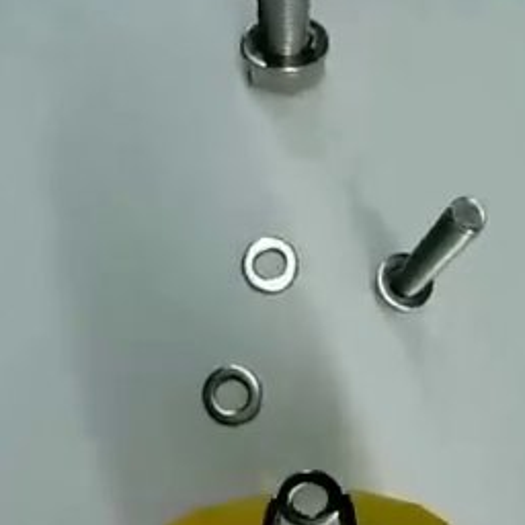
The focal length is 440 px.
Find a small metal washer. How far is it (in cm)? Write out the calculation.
Position in the image: (263, 245)
Edges: (269, 236), (269, 292)
Apparent span = 292 − 236 = 56 px
Real span ≈ 1.9 cm
Distance = focal length × real span / apparent span = 440 × 1.9 / 56 = 14.9 cm
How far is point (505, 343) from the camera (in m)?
0.140
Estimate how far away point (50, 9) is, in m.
0.183
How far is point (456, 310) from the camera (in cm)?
14.3
